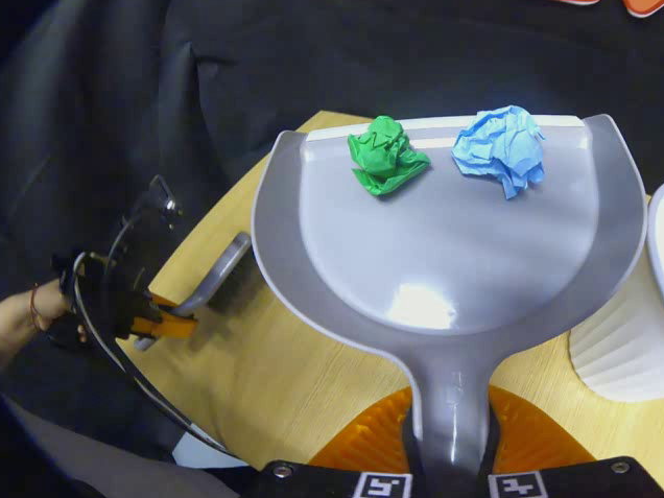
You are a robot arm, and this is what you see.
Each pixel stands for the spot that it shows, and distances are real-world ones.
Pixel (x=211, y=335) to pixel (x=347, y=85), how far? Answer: 599 millimetres
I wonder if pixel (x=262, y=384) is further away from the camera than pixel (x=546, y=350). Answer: yep
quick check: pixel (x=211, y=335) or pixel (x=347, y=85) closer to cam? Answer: pixel (x=211, y=335)
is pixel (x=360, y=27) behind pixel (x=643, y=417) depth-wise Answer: yep
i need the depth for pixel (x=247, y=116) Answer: 839 millimetres
